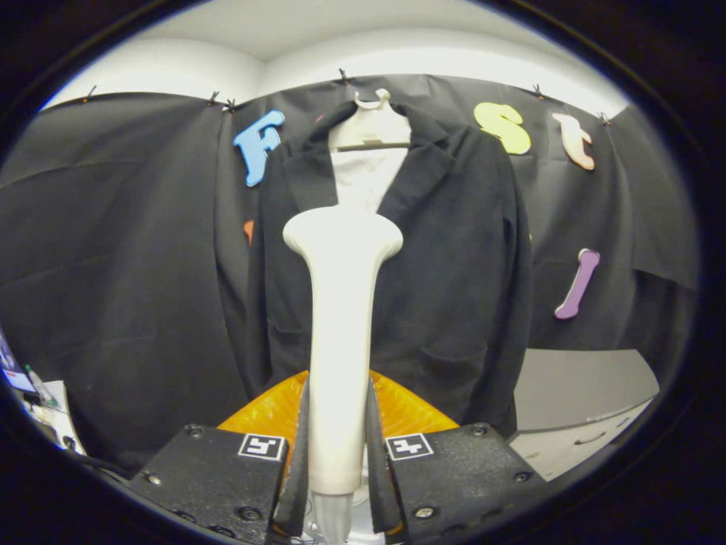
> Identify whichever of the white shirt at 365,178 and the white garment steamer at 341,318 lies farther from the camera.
The white shirt
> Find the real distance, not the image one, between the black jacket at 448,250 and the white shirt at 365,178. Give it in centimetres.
16.5 cm
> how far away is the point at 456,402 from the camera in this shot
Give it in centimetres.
28.0 cm
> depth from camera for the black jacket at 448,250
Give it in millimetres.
293 mm
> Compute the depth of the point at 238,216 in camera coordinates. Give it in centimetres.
88.6 cm
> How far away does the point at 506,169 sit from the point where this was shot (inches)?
11.0 in
